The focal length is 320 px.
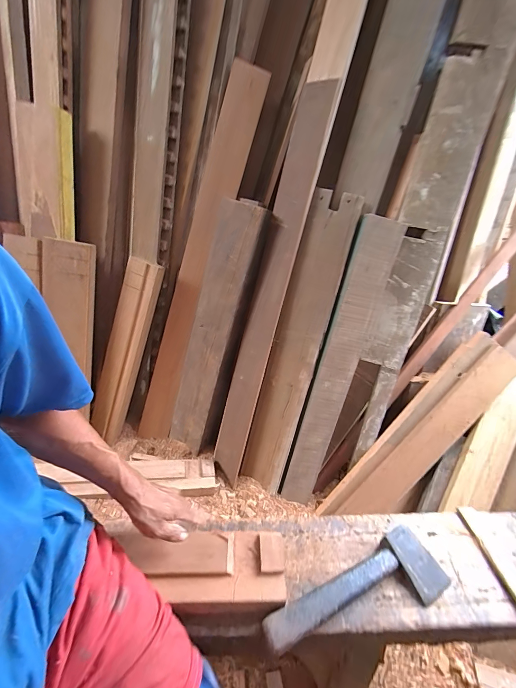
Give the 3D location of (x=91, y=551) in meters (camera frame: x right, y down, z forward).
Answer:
(-0.229, 0.286, 0.434)

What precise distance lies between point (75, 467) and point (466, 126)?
1.132 meters

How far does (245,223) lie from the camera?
84.3 cm

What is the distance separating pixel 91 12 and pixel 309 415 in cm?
116.1

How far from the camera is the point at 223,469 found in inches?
42.62

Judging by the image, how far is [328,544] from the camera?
0.608 meters

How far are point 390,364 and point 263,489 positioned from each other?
58.2cm

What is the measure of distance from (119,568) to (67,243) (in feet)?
2.571

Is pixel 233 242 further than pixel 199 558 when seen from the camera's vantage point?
Yes

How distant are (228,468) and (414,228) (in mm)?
948

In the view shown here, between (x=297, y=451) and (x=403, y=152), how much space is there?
3.169ft

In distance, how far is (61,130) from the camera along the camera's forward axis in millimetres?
812

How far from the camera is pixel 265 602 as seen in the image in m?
0.488

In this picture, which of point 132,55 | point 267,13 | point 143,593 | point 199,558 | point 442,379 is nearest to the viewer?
point 143,593

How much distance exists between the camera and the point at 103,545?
461 mm

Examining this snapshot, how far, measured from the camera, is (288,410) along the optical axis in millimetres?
974

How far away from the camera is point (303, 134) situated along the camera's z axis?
914mm

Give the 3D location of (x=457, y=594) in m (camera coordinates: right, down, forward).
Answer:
(0.345, 0.433, 0.545)

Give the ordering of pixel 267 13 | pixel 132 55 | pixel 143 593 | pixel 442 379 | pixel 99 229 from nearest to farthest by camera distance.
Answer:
pixel 143 593 → pixel 267 13 → pixel 132 55 → pixel 99 229 → pixel 442 379

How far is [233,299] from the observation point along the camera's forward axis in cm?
90.5

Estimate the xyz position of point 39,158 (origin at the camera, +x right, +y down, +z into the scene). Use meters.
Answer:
(-0.570, -0.485, 0.823)

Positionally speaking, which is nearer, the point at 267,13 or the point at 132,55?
the point at 267,13

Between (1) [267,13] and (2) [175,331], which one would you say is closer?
(1) [267,13]
